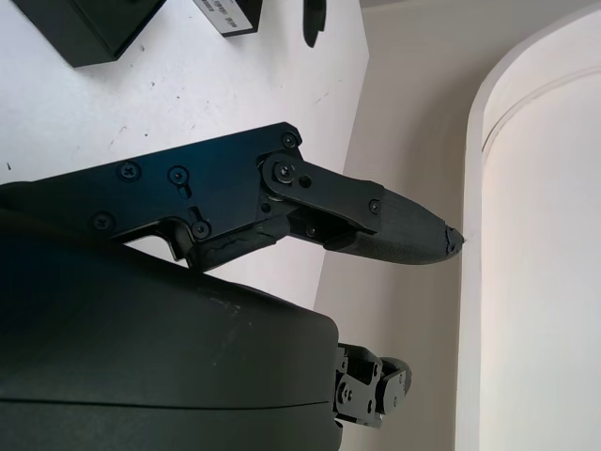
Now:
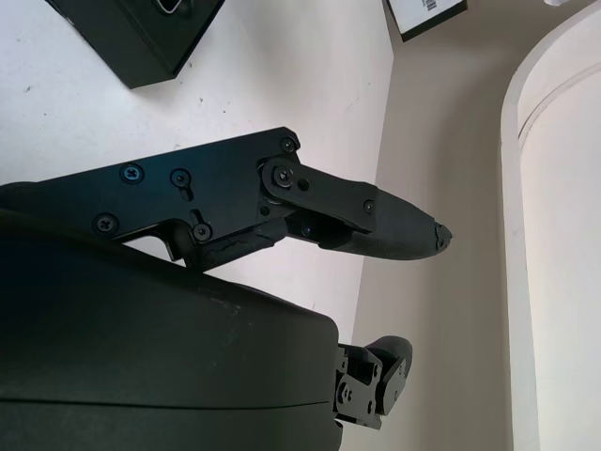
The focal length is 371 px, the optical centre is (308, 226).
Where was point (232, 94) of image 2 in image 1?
[188, 80]
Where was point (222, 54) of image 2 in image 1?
[178, 40]
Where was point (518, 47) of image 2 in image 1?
[491, 55]
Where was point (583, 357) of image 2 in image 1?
[525, 355]
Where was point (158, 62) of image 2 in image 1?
[98, 43]
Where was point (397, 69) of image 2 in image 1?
[374, 68]
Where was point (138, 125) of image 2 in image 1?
[82, 104]
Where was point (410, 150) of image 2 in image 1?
[381, 149]
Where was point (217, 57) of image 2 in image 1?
[173, 43]
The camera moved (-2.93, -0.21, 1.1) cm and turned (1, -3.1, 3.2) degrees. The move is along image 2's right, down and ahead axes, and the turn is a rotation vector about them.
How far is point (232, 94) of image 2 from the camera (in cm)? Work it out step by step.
Match in image 1: (188, 80)
Lens distortion: small
With the camera's turn undone = (188, 80) rotated by (-1, 3.1, -3.2) degrees = (203, 96)
Disparity in x = 203 − 232 = -29 px
Pixels from centre = 203 − 308 = -105 px
Depth = (focal length × move right − pixels from centre × move ahead) ÷ disparity = (371 × (-2.93) − (-105) × 1.1) ÷ (-29) = (-1087.03 − (-115.5)) ÷ (-29) = -971.53 ÷ (-29) = 33.5 cm
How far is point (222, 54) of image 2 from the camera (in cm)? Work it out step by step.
Match in image 1: (178, 40)
Lens distortion: small
With the camera's turn undone = (178, 40) rotated by (-1, 3.1, -3.2) degrees = (191, 58)
Disparity in x = 191 − 222 = -31 px
Pixels from centre = 191 − 308 = -117 px
Depth = (focal length × move right − pixels from centre × move ahead) ÷ disparity = (371 × (-2.93) − (-117) × 1.1) ÷ (-31) = (-1087.03 − (-128.7)) ÷ (-31) = -958.33 ÷ (-31) = 30.9 cm
